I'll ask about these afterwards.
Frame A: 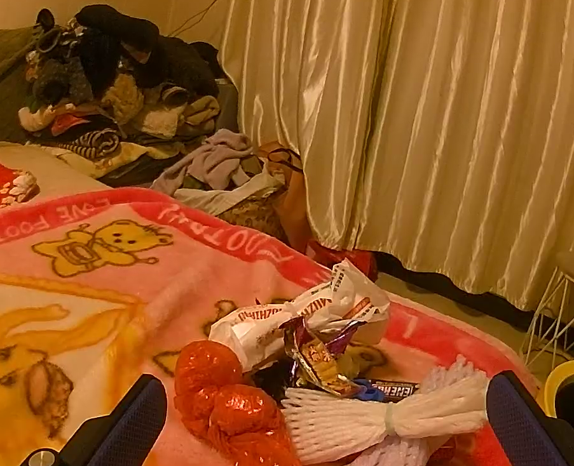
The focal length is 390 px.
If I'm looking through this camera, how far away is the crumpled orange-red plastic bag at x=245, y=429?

0.2 m

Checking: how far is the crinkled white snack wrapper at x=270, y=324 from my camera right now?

0.3 m

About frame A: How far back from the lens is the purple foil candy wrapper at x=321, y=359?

0.3 m

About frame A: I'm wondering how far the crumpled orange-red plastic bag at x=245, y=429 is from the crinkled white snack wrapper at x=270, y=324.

0.1 m

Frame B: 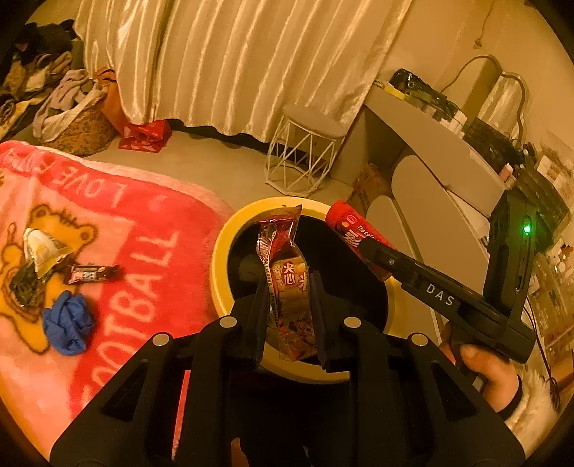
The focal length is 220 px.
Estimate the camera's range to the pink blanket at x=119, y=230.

0.2 m

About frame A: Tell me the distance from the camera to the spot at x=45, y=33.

1.3 m

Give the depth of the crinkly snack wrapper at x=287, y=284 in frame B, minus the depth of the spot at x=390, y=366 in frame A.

-0.3 m

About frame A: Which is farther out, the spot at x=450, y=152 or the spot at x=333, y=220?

The spot at x=333, y=220

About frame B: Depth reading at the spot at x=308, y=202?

0.4 m

